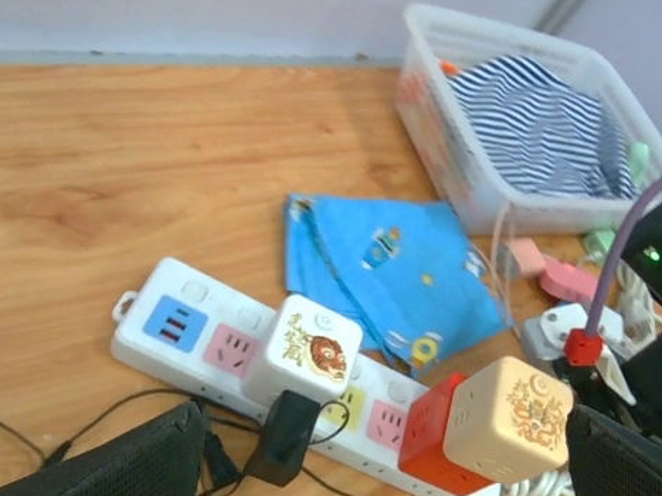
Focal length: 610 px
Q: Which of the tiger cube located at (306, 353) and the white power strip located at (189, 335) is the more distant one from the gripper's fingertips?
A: The white power strip
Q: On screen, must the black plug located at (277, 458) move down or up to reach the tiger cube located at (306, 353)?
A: Up
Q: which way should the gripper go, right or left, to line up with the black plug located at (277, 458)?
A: Left
